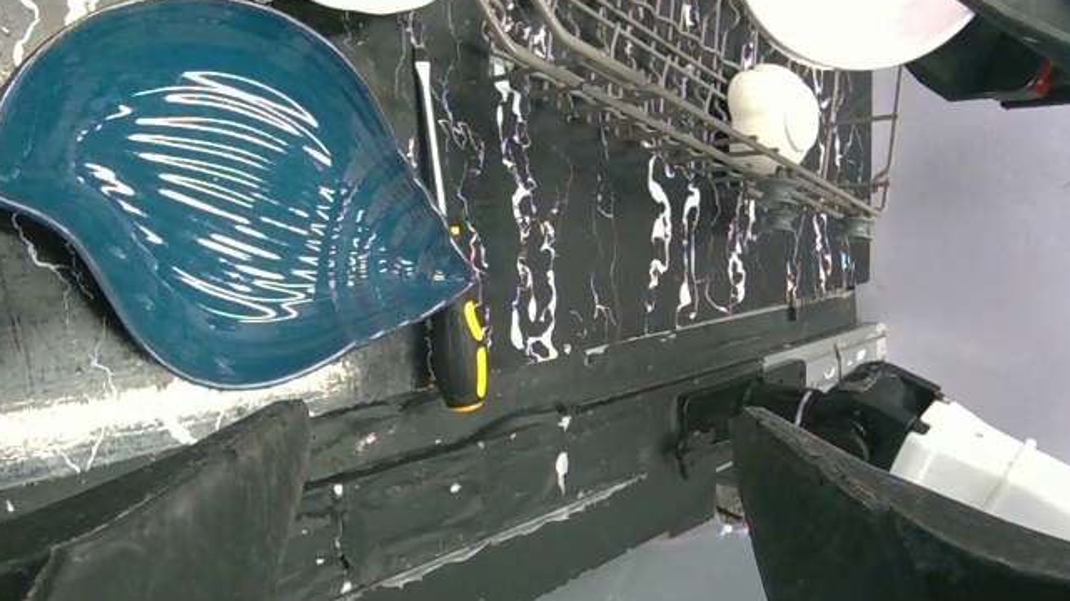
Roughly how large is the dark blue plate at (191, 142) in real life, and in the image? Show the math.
Actual span ≈ 17.4 cm
Opposite edges: (63, 32), (383, 333)
Span in the image = √((383 − 63)² + (333 − 32)²) = 439 px
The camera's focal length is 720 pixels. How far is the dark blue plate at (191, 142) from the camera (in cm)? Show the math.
Depth = focal length × actual span ÷ span in the image = 720 × 17.4 ÷ 439 = 28.5 cm
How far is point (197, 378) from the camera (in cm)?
29.5
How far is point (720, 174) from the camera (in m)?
0.589
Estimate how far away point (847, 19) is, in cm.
31.5
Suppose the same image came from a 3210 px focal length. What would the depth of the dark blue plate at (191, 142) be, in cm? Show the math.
Depth = focal length × actual span ÷ span in the image = 3210 × 17.4 ÷ 439 = 127.2 cm
